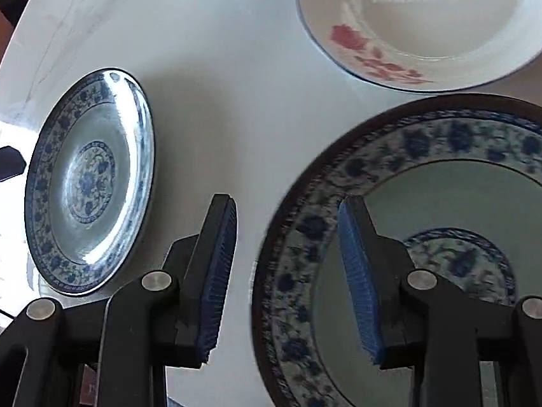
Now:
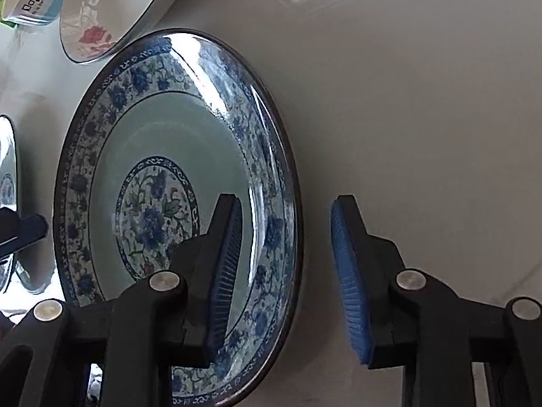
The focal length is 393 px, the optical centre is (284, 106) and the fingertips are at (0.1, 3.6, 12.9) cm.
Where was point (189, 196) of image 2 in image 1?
[507, 283]
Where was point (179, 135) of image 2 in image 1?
[507, 217]
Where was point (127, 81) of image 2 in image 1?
[440, 131]
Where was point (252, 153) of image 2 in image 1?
out of view
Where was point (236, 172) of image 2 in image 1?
out of view
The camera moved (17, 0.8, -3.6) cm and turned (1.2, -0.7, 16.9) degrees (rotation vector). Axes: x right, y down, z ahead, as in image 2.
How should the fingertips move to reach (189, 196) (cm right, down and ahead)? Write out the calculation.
Same point in image 1: (507, 283)
Lens distortion: too large to triangulate
Depth ≈ 18.0 cm
Right of the camera ≈ -4.5 cm
Down from the camera ≈ 4.3 cm
Offset = (right, down, depth) - fingertips = (-4.5, 4.3, 18.0) - (0.1, 3.6, 12.9) = (-4.6, 0.7, 5.1) cm
Would closing now pinch that exact spot? no
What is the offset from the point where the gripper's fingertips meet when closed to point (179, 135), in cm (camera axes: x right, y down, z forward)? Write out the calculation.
Same point in image 1: (507, 217)
Lens distortion: too large to triangulate
Depth ≈ 19.2 cm
Right of the camera ≈ -5.3 cm
Down from the camera ≈ 1.5 cm
Offset = (right, down, depth) - fingertips = (-5.3, 1.5, 19.2) - (0.1, 3.6, 12.9) = (-5.4, -2.1, 6.3) cm
Would closing now pinch that exact spot? no
